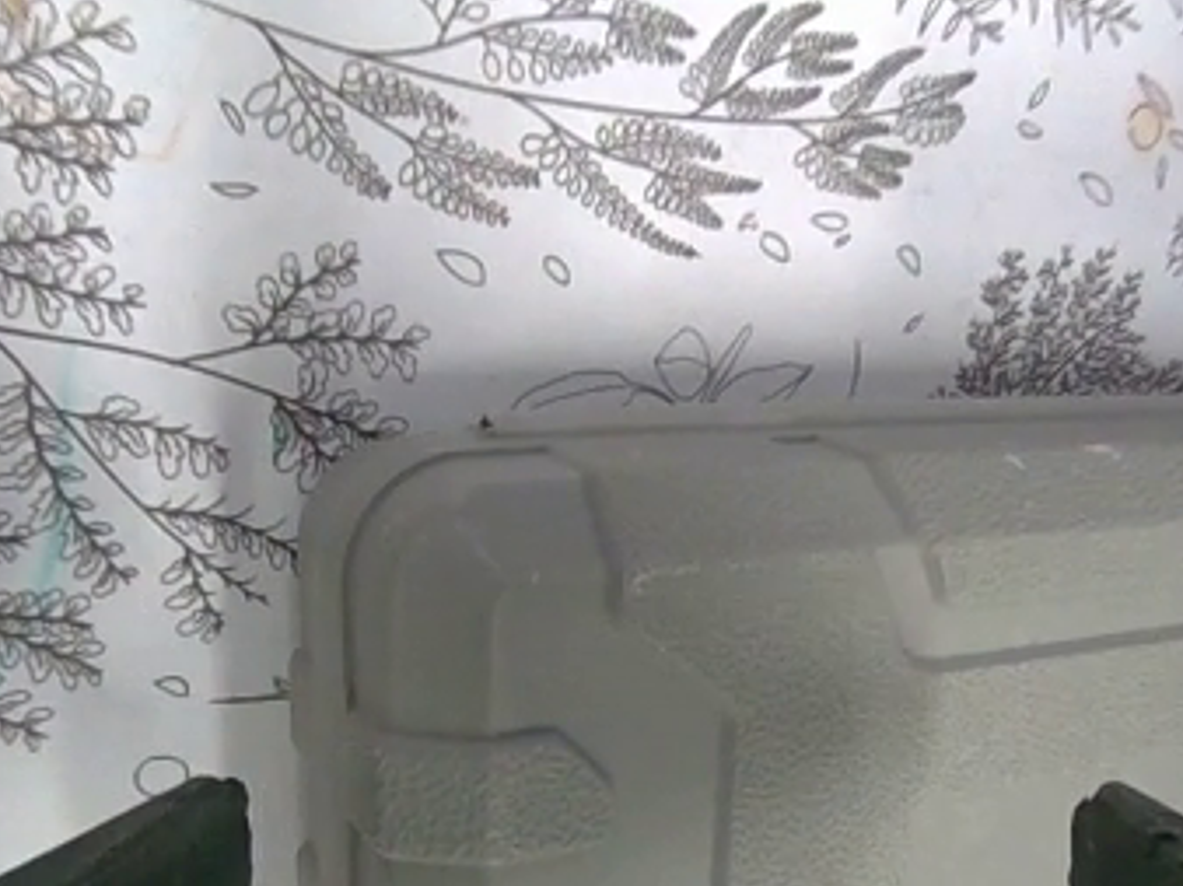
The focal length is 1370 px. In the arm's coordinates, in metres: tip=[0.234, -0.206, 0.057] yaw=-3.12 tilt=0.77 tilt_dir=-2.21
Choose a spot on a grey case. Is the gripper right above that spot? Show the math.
Grey case: pixel (705, 733)
Going straight down, the gripper lands at: (647, 805)
Offset right in the picture ≈ 0.007 m
Offset up in the picture ≈ 0.008 m
Picture right, in the arm's axes = (cos(yaw), sin(yaw)) = (cos(-3.12), sin(-3.12)) = (-1.000, -0.022)
Picture up, in the arm's axes = (-sin(yaw), cos(yaw)) = (0.022, -1.000)
Move = offset right · picture right + offset up · picture up = 0.007 · (-1.000, -0.022) + 0.008 · (0.022, -1.000) = (-0.007, -0.008) m
New position = tip + move = (0.234, -0.206) + (-0.007, -0.008) = (0.227, -0.214) m
Distance to move = √((-0.007)² + (-0.008)²) = 0.011 m
Lined up (within 0.02 m)? 0.011 < 0.02, so yes
